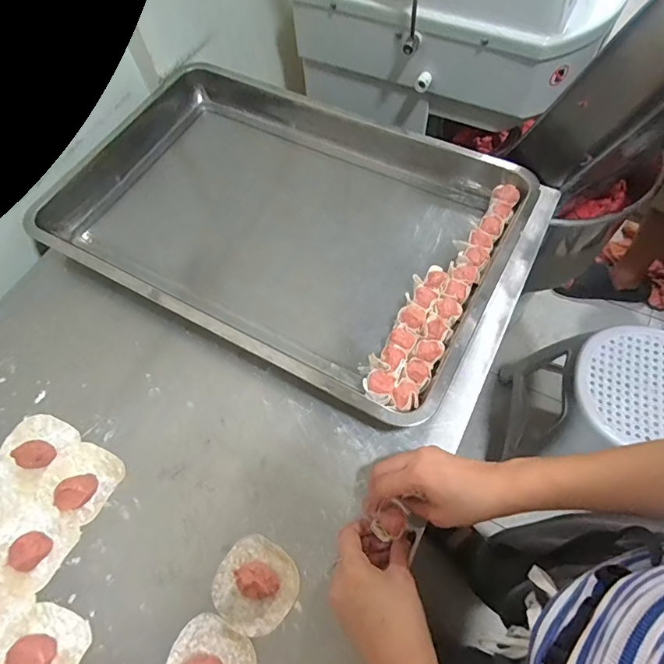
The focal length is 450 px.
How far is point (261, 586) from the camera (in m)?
0.408
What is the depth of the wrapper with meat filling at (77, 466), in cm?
47.7
